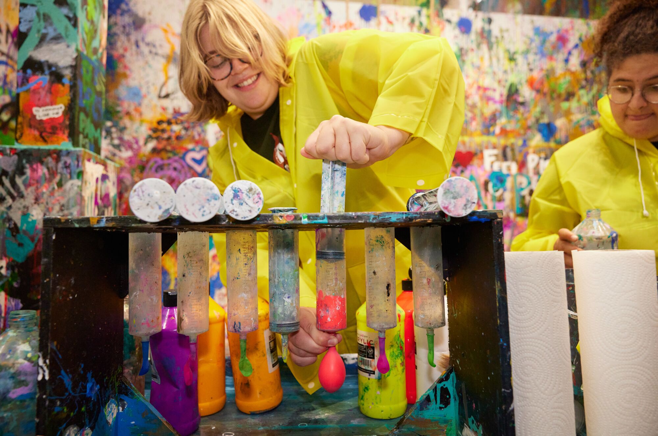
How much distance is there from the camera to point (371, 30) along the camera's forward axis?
1.07m

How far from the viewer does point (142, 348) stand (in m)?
0.84

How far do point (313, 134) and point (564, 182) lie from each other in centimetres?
125

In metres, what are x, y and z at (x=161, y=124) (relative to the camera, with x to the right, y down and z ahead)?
(-0.96, -0.53, 2.09)

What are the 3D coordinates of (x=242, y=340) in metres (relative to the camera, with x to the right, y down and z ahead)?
(-0.19, 0.26, 0.78)

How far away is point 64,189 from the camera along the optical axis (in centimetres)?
150

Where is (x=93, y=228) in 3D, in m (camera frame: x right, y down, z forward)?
(-0.45, 0.02, 0.70)

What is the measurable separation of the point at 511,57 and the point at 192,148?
204cm

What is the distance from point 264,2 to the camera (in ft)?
7.06

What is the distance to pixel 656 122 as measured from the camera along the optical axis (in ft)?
4.33

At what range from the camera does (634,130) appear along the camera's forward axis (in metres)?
1.38

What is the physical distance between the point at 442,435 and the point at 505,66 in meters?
2.26

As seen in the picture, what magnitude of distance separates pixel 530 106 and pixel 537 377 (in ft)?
6.99

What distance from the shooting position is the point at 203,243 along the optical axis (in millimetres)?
790

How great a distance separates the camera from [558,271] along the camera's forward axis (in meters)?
0.70

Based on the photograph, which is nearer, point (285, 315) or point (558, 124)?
point (285, 315)

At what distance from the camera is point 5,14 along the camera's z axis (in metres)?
1.64

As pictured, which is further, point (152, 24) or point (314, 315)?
point (152, 24)

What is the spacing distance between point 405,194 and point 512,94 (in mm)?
1530

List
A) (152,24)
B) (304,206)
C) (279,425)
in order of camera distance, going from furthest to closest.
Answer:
1. (152,24)
2. (304,206)
3. (279,425)

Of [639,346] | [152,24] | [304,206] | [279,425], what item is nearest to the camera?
[639,346]

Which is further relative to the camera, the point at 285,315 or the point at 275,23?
the point at 275,23

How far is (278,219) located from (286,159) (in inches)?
25.0
